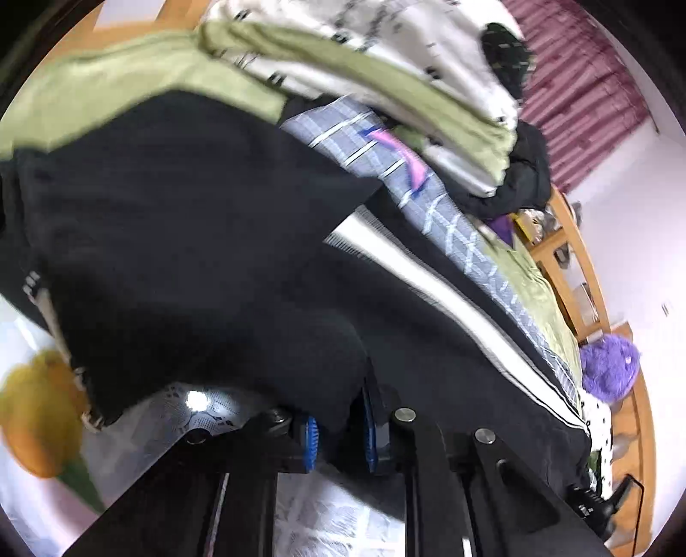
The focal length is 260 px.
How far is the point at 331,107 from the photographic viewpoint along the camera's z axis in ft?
0.931

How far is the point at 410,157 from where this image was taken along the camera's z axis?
0.320 metres

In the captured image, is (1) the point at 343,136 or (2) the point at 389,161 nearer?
(1) the point at 343,136

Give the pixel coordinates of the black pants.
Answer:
(193, 239)

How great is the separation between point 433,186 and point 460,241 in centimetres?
9.1

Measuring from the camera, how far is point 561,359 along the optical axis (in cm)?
47.8

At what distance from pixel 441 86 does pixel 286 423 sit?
1.410 feet

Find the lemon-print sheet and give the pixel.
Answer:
[38,411]

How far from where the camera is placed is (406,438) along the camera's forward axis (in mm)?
70

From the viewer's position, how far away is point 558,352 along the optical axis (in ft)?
1.788

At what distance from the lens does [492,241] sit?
0.484 metres

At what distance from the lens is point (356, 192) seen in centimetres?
19.8

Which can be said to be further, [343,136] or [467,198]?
[467,198]

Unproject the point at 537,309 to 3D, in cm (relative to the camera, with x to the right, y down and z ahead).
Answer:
(53.8, 3.3, 56.4)

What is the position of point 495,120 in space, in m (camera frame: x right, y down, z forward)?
(0.240, -0.272, 0.282)

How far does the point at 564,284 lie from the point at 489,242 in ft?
2.406

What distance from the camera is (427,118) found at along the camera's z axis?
0.294 meters

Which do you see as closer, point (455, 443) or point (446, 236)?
point (455, 443)

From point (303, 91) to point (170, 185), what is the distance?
0.976 ft
